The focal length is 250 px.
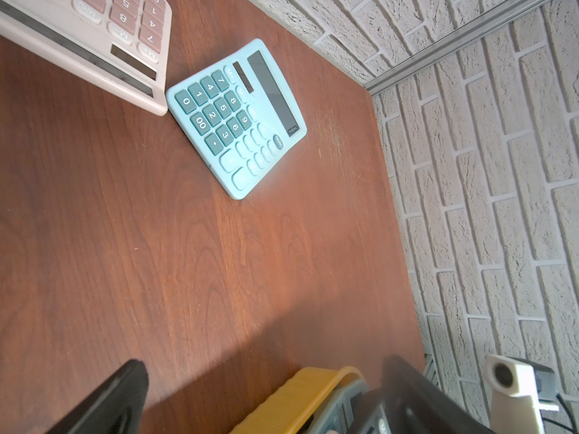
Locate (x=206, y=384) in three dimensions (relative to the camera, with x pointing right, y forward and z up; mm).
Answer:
(-74, 212, -139)

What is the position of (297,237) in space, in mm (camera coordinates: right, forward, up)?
(9, 349, -27)

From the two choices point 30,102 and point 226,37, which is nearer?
point 30,102

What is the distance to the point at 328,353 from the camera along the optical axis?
359 millimetres

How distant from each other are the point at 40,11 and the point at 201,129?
12.2cm

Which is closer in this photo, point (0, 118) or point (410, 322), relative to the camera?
point (0, 118)

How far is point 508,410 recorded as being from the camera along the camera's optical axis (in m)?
0.309

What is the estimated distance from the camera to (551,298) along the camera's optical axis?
568 mm

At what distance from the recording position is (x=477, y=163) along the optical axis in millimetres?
629

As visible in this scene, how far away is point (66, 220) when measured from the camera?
0.155 meters

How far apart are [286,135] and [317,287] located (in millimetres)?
204

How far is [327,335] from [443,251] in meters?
0.464

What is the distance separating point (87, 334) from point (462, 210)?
2.451ft

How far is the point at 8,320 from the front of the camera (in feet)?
0.415

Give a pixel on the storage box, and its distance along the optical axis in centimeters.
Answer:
(301, 393), 23.9 centimeters

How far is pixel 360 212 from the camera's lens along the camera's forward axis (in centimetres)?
53.1

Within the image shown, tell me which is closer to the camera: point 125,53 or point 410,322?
point 125,53

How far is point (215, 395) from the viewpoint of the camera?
8.50 inches
